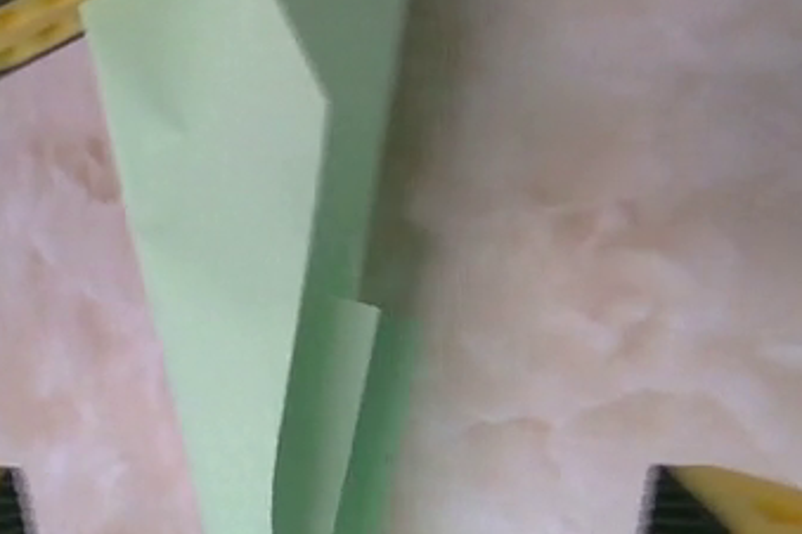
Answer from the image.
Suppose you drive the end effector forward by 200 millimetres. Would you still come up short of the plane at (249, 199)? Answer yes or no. no
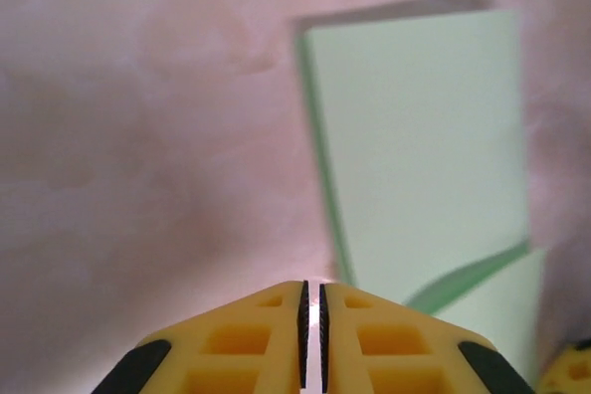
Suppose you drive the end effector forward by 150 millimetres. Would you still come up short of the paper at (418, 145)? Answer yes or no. no
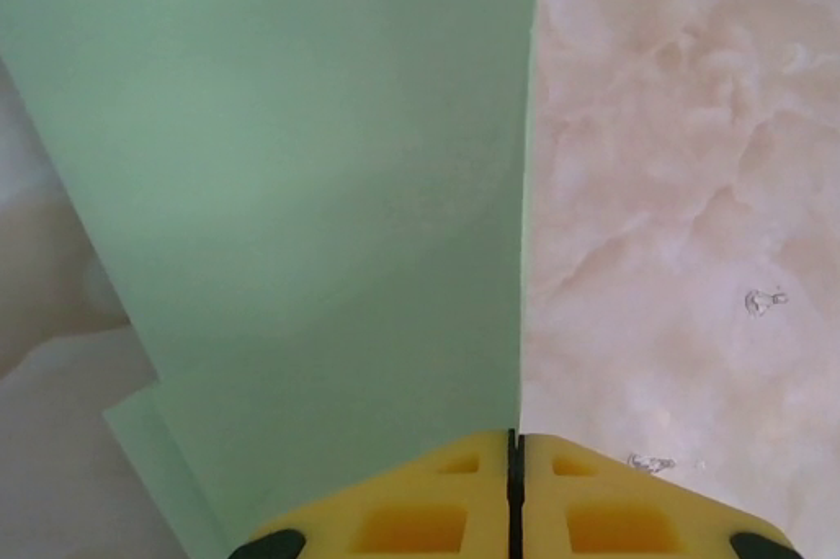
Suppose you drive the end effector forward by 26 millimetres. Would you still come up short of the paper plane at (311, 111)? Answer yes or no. yes
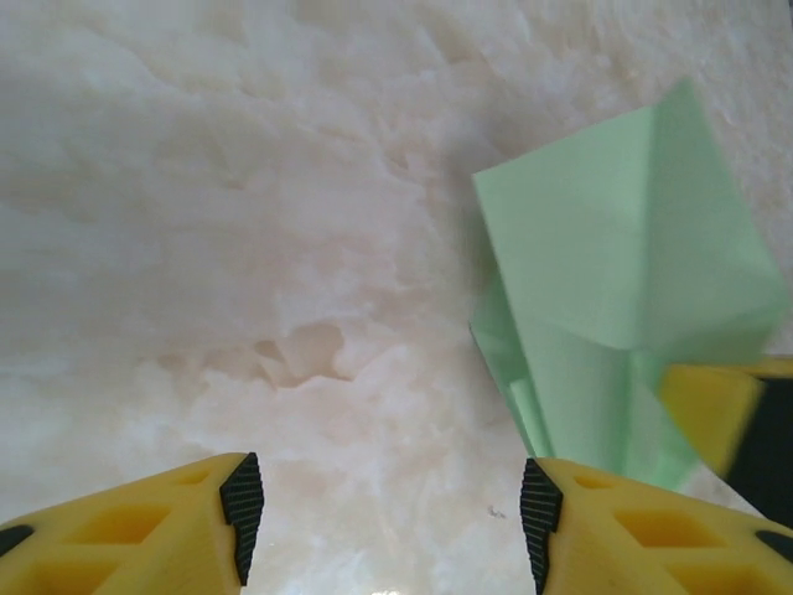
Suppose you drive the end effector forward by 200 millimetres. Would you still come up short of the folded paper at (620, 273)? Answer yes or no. no
